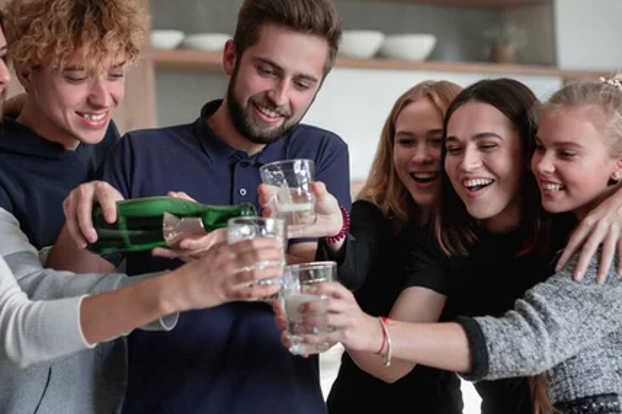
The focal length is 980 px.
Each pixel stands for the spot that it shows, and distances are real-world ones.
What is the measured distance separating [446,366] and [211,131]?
54 cm

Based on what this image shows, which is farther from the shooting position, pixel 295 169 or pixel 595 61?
pixel 595 61

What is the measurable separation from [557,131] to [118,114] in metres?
2.25

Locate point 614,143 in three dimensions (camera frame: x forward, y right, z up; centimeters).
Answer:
(153, 47, 10)

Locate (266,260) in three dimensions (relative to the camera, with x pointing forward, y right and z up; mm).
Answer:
(1087, -49, -60)

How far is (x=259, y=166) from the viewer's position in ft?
5.19

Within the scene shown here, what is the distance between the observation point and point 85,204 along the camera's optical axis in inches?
50.9

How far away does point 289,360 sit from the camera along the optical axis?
4.92 ft

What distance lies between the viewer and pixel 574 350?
4.57 feet

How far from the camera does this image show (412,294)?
1.63 metres

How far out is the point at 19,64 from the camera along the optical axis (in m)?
1.62

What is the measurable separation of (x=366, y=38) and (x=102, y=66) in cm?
277

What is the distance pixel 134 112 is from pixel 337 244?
2173mm

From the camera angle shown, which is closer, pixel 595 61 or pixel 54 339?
pixel 54 339

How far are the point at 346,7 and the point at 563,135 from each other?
10.5ft

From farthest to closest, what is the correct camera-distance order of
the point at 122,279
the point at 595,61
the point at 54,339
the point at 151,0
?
the point at 595,61, the point at 151,0, the point at 122,279, the point at 54,339

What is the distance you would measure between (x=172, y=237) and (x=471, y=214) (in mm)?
552

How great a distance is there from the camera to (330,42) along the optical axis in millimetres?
1617

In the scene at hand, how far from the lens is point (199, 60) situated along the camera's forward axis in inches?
148

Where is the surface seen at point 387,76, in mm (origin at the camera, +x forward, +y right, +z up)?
(4292, 334, 573)

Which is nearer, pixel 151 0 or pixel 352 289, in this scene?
pixel 352 289

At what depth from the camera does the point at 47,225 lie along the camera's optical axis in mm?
1597

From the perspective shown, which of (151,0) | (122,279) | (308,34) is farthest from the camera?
(151,0)
